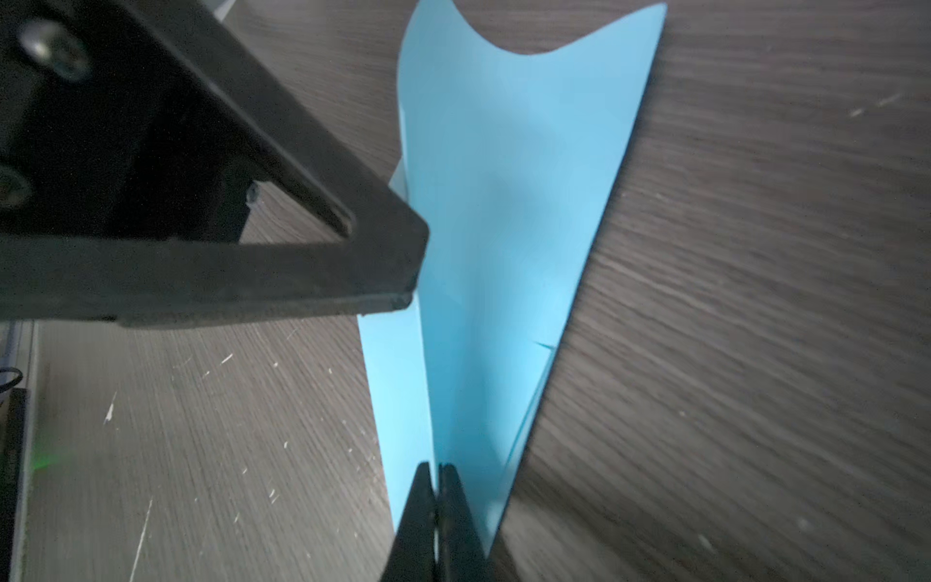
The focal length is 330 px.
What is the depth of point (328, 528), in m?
0.113
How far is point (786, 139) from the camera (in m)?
0.084
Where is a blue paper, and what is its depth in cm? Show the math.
Position in the image: (535, 180)
Opposite edges: (391, 513), (526, 55)
Size in the image = √((526 - 391)² + (513 - 55)²) = 477 px
Actual size ≈ 16.2 cm
Distance = focal length × actual size / size in the image = 330 × 16.2 / 477 = 11.2 cm
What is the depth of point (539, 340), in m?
0.097
